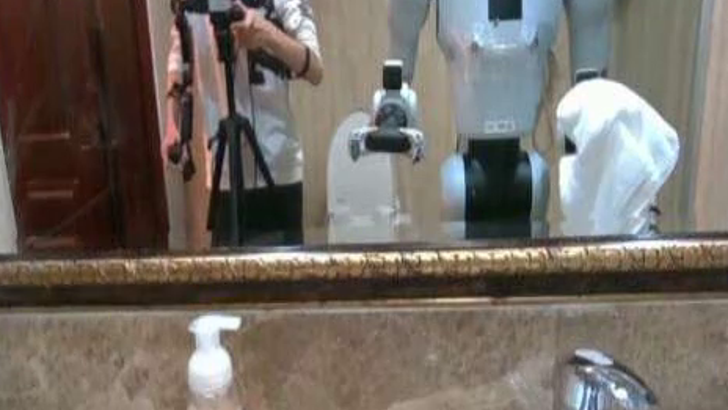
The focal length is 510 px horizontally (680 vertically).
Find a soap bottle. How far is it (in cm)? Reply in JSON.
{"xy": [214, 399], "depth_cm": 49.9}
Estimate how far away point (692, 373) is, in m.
0.570
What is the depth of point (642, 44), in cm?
229.1
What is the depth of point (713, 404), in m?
0.575
